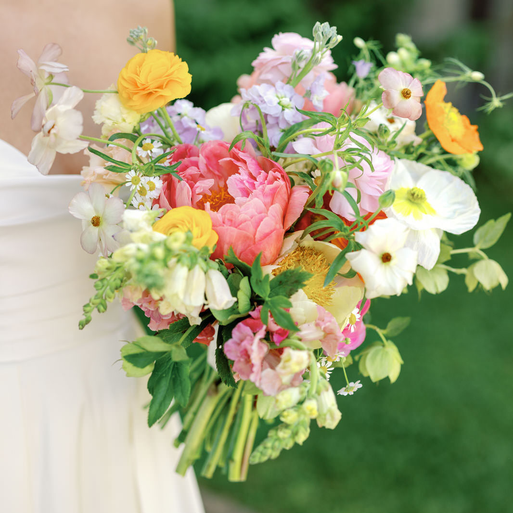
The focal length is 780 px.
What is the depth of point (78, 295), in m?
0.65
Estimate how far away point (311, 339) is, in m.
0.48
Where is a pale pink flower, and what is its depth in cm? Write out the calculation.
Location: (284, 59)
Edge pixels: (240, 80), (329, 52)
Size in pixels = √((329 − 240)² + (80 − 52)²) = 93 px
Physical size ≈ 7.1 cm
Depth = focal length × physical size ÷ size in pixels = 780 × 7.1 ÷ 93 = 59.5 cm
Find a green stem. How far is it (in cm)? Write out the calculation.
Location: (223, 434)
Edge pixels: (207, 476), (242, 381)
Size in pixels = √((242 − 207)² + (476 − 381)²) = 101 px
Physical size ≈ 9.6 cm
Depth = focal length × physical size ÷ size in pixels = 780 × 9.6 ÷ 101 = 74.1 cm
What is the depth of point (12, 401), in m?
0.62
